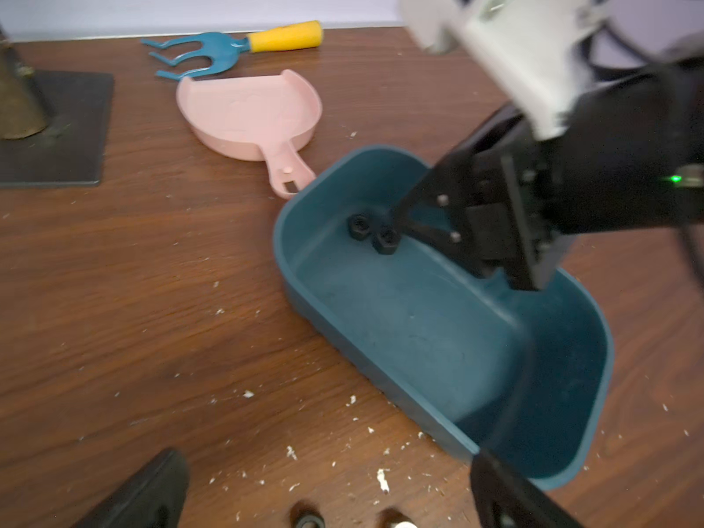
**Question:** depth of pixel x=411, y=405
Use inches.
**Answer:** 7.6

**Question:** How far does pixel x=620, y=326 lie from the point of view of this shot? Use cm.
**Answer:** 34.6

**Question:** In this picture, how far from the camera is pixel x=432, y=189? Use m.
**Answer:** 0.177

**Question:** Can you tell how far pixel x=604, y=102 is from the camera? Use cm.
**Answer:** 13.0

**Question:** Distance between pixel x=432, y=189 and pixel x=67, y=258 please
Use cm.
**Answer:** 27.7

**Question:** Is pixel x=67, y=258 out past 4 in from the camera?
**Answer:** yes

